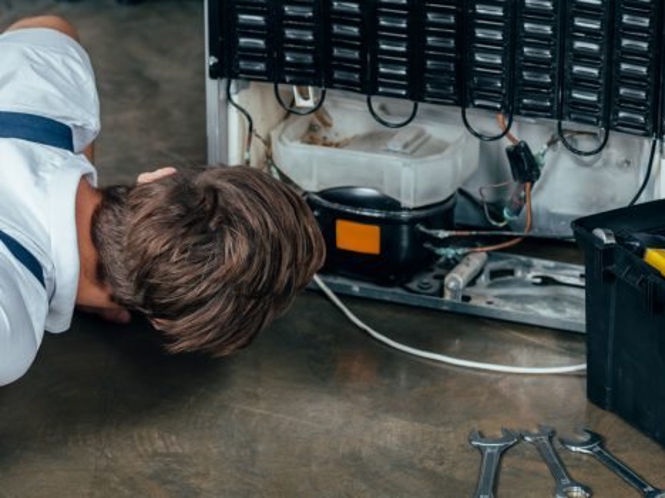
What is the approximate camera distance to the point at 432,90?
2.65 metres

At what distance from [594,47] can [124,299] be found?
0.93 m

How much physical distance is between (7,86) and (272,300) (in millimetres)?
543

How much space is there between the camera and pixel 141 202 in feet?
6.89

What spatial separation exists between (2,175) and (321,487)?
2.15ft

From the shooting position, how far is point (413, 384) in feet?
8.19

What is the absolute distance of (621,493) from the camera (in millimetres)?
2182

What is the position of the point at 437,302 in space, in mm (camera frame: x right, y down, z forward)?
(195, 99, 2721)

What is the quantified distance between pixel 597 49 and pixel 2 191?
3.40ft

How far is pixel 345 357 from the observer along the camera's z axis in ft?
8.51

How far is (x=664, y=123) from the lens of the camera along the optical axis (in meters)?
2.48

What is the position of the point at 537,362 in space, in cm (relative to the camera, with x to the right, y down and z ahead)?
(36, 20, 257)

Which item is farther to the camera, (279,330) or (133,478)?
(279,330)

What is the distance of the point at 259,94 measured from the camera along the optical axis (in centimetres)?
291

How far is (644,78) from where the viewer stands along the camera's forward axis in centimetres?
247

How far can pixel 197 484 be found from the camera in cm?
220

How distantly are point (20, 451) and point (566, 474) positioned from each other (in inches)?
33.1

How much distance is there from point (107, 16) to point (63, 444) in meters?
2.65

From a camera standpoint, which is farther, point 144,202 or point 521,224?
point 521,224

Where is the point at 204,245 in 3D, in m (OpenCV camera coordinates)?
(-0.18, 0.00, 2.04)

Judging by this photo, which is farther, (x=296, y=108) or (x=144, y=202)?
(x=296, y=108)

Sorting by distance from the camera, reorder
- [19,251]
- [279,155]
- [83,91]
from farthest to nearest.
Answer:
[279,155] > [83,91] > [19,251]

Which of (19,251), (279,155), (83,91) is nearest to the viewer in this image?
(19,251)
